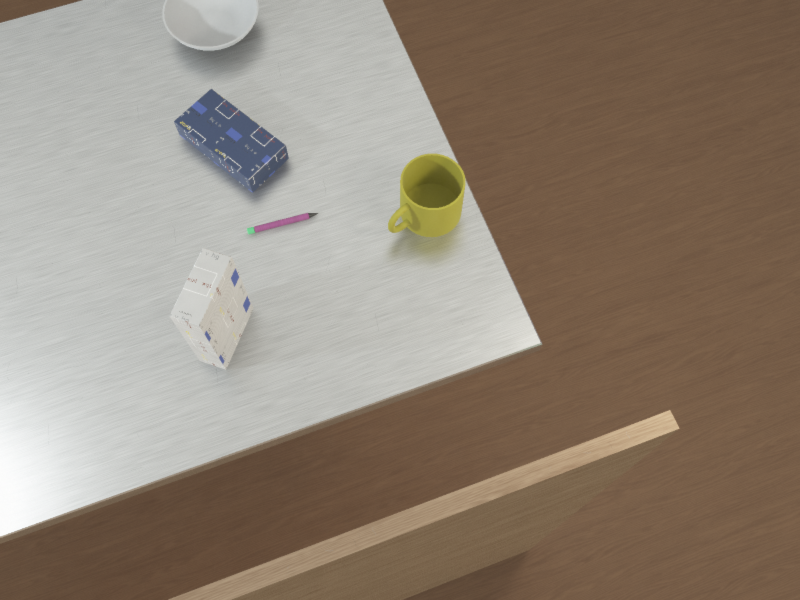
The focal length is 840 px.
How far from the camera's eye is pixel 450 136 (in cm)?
221.1

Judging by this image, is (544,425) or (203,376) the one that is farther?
(544,425)

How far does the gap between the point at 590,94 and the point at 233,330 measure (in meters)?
1.48

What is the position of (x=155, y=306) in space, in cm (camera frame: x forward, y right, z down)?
(117.9, -34.2, 0.9)

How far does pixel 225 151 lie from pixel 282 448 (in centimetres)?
85.7

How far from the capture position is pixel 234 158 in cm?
122.9

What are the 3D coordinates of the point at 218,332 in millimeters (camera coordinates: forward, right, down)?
(1064, -229, 41)

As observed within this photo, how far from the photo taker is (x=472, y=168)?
2174 millimetres

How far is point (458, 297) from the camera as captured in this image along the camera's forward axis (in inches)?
46.63

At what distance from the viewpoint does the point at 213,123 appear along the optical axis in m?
1.25

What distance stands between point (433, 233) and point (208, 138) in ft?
1.19

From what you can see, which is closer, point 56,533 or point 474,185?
point 56,533

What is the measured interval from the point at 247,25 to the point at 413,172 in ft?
1.30

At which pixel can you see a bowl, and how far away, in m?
[209, 21], 1.369 m

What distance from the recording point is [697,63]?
2.30 meters

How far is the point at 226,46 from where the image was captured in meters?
1.31

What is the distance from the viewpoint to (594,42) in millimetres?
2331

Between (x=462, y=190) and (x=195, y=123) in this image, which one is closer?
(x=462, y=190)
